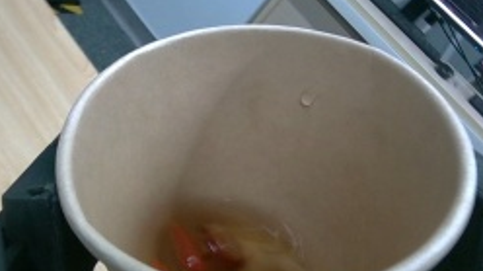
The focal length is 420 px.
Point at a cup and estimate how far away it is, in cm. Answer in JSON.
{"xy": [267, 117], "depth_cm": 12.2}
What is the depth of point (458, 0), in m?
1.514
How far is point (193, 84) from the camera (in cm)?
11.1
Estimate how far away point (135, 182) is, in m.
0.104
